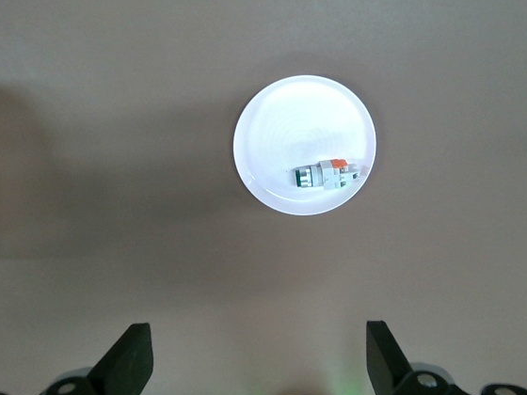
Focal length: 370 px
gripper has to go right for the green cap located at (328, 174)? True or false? true
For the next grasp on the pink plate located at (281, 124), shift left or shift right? Right.
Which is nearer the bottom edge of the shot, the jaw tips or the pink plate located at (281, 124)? The jaw tips are closer to the bottom edge than the pink plate located at (281, 124).
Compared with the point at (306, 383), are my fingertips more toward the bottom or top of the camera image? The fingertips are closer to the top edge than the point at (306, 383).
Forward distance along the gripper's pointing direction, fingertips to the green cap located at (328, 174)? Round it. About 31 centimetres along the axis.
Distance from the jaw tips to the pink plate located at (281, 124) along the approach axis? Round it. Roughly 32 centimetres.
